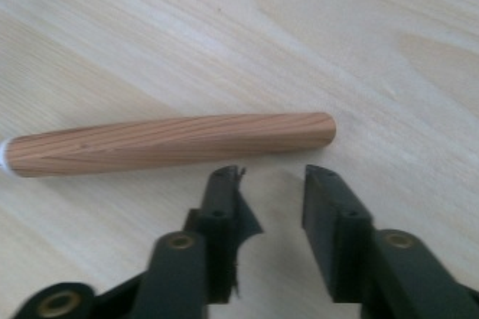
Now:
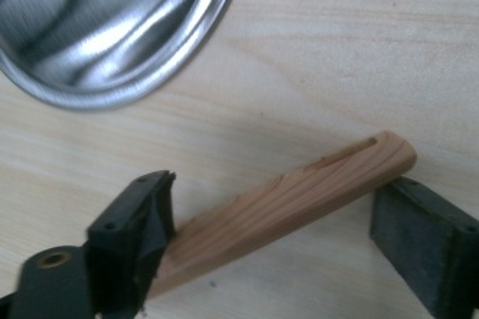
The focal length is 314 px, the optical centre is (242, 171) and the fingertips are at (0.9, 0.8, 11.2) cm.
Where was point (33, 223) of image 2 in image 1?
out of view
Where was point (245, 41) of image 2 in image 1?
out of view
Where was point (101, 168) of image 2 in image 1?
[63, 18]
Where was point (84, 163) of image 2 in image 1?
[48, 11]
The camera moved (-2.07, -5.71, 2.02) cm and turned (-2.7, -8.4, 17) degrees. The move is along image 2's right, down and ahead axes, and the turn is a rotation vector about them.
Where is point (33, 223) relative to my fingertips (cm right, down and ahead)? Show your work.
Same point in image 1: out of view, so can't triangulate
Estimated depth ≈ 16.3 cm
Right of the camera = (x - centre x) × depth / focal length = (33 - 242) × 16.3 / 314 = -10.8 cm
Down from the camera = (y - centre y) × depth / focal length = (223 - 171) × 16.3 / 314 = 2.7 cm
Offset = (right, down, depth) - fingertips = (-10.8, 2.7, 16.3) - (0.9, 0.8, 11.2) = (-11.7, 1.9, 5.1) cm
If I closed now, would that point be between the fingertips? no
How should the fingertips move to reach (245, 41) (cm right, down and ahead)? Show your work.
Same point in image 1: out of view, so can't triangulate
Estimated depth ≈ 12.4 cm
Right of the camera = (x - centre x) × depth / focal length = (245 - 242) × 12.4 / 314 = 0.1 cm
Down from the camera = (y - centre y) × depth / focal length = (41 - 171) × 12.4 / 314 = -5.1 cm
Offset = (right, down, depth) - fingertips = (0.1, -5.1, 12.4) - (0.9, 0.8, 11.2) = (-0.8, -5.9, 1.2) cm
If I closed now, would that point be between the fingertips? no
